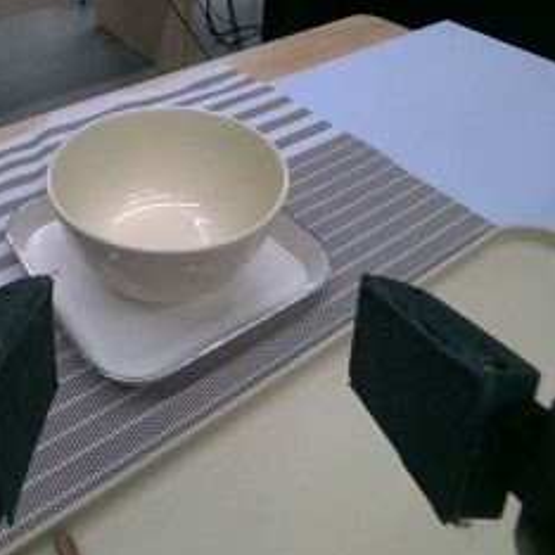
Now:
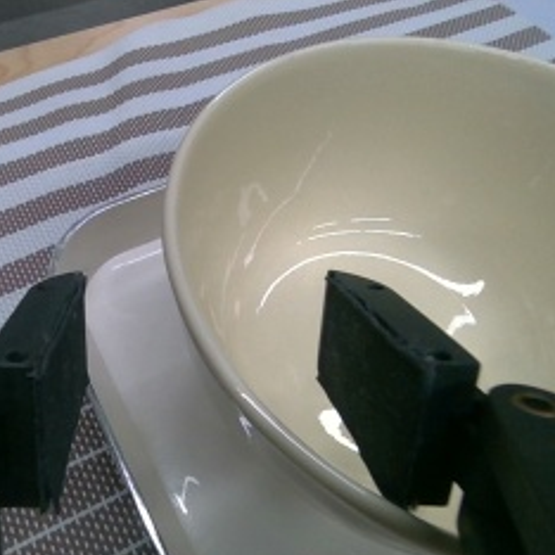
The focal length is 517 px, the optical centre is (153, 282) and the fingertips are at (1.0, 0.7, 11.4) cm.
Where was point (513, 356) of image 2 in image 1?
[219, 228]
